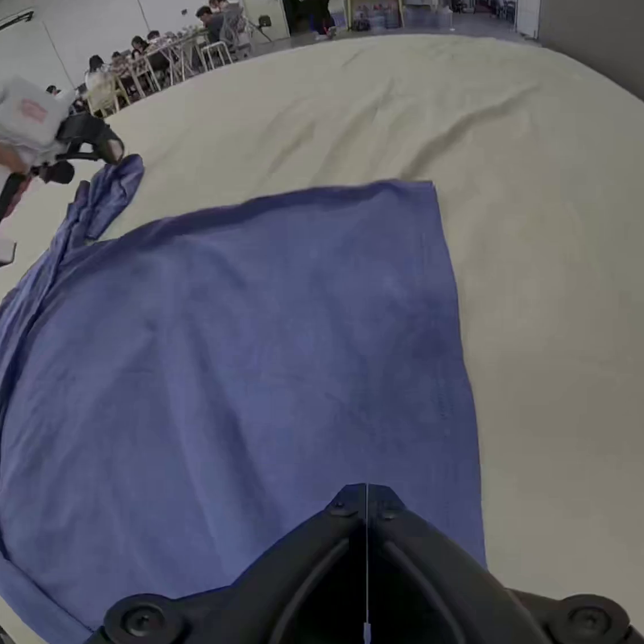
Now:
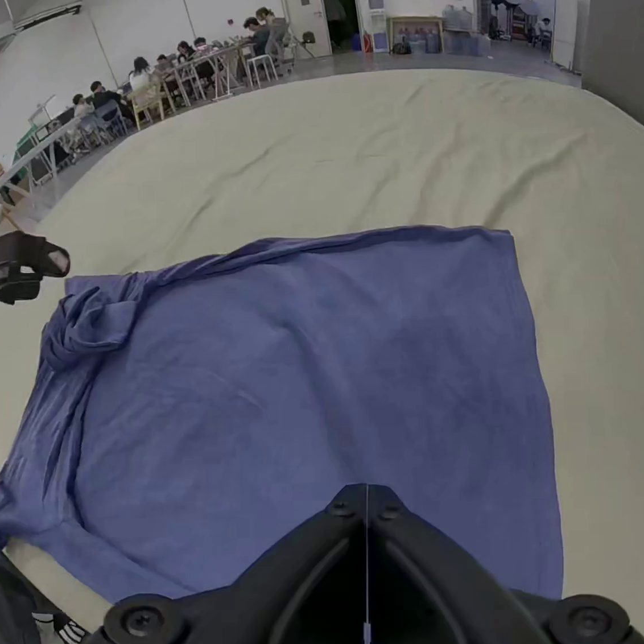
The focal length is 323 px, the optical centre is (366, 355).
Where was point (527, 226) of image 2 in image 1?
[458, 178]
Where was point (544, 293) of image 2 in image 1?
[475, 252]
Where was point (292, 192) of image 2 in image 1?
[195, 171]
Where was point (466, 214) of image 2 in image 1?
[380, 168]
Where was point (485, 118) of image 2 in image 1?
[424, 73]
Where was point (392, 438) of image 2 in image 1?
[256, 460]
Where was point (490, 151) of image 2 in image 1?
[423, 102]
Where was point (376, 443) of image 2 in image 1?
[238, 467]
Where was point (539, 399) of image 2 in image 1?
[462, 398]
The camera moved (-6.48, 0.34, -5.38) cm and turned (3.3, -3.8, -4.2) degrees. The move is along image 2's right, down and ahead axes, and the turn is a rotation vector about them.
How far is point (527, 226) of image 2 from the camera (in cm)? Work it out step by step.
Match in image 1: (458, 178)
Lens distortion: too large to triangulate
Estimated depth ≈ 29.8 cm
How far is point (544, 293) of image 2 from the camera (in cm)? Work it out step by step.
Match in image 1: (475, 252)
Lens distortion: too large to triangulate
Estimated depth ≈ 25.1 cm
